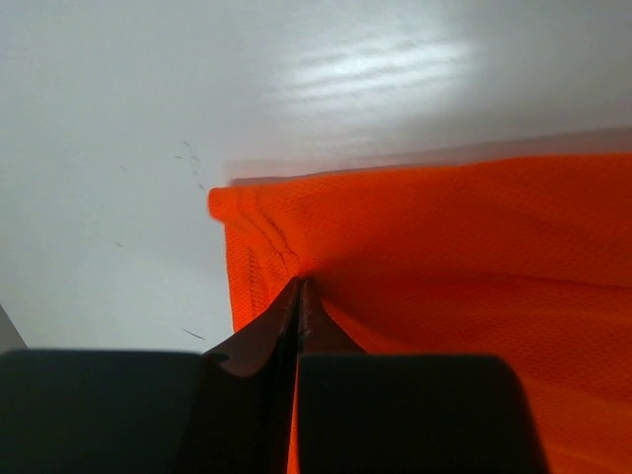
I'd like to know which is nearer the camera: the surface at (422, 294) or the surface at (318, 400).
the surface at (318, 400)
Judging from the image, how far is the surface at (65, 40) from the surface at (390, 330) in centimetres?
16.5 centimeters
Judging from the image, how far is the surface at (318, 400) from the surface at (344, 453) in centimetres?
0.4 centimeters
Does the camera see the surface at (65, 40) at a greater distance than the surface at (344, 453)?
yes
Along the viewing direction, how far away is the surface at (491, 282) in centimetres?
11.6 centimeters
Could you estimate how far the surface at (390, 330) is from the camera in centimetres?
13.6 centimeters
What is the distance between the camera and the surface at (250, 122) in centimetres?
13.4 centimeters
